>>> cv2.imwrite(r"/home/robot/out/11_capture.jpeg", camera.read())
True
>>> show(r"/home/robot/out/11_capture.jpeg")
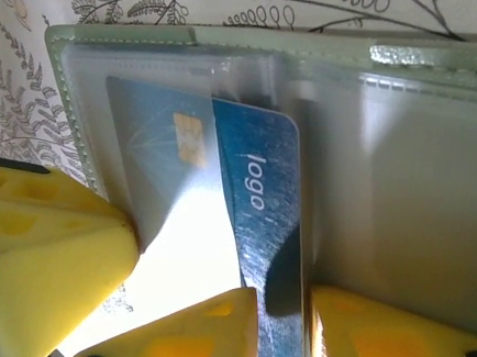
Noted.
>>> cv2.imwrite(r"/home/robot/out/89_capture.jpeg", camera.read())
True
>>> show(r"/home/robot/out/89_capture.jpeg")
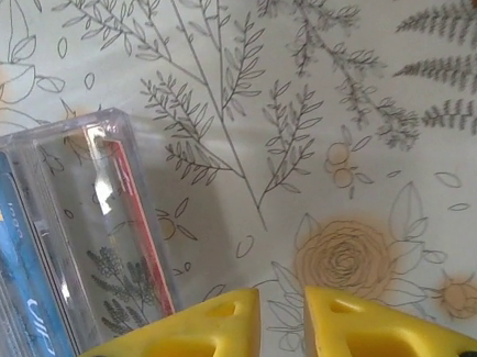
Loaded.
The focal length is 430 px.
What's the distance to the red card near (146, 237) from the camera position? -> 174 millimetres
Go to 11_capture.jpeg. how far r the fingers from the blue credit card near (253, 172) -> 32 millimetres
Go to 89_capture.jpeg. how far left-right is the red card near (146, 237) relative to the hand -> 54 millimetres left
